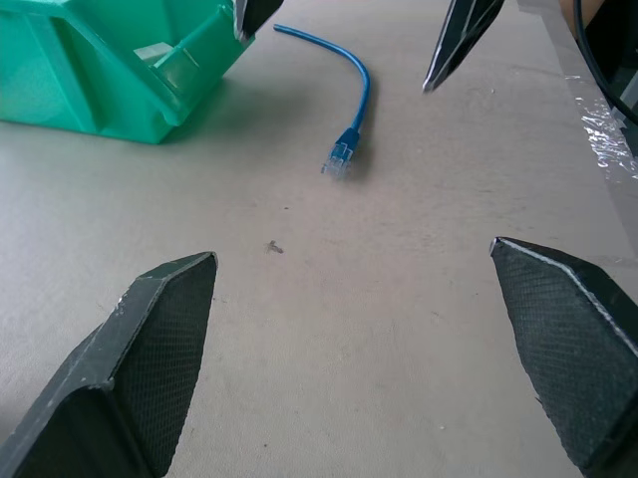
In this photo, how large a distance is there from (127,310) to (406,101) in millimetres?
247

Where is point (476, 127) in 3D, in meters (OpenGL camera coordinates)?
(0.098, 0.071, -0.246)

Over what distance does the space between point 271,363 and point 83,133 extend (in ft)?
0.673

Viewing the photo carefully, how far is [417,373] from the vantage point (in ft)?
0.454

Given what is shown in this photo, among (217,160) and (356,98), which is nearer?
(217,160)

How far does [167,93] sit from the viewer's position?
20.5 cm

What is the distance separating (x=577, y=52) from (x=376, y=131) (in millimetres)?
209

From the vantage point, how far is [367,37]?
1.136 feet

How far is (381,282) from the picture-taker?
0.166 metres

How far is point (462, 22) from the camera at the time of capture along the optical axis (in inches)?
4.71

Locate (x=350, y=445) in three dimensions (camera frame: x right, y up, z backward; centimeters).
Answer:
(1.0, -6.5, -12.3)

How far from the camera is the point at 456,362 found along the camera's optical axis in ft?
0.461

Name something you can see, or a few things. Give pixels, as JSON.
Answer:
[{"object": "blue cable", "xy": [362, 107]}]

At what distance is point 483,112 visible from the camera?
0.259 m

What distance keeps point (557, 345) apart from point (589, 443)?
0.67 inches

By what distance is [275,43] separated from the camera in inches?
13.40

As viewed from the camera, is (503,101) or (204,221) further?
(503,101)

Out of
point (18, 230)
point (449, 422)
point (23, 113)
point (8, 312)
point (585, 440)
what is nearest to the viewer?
point (585, 440)
